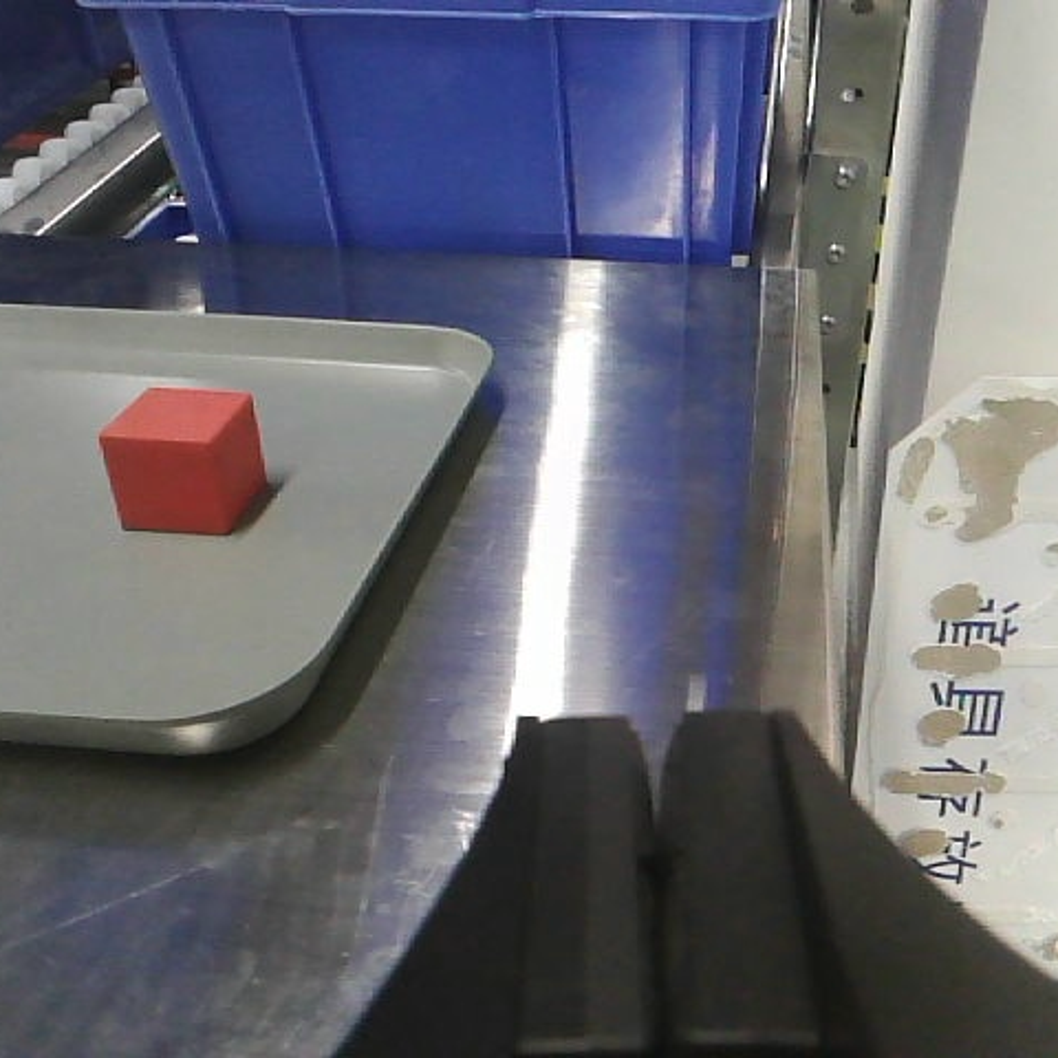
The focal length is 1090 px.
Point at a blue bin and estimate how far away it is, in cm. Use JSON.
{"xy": [486, 126], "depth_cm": 56.9}
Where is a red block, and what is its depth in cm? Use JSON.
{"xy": [181, 450], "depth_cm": 33.9}
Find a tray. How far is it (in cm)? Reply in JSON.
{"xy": [104, 638], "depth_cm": 30.7}
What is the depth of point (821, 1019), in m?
0.071
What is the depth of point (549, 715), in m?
0.291
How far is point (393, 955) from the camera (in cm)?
23.4
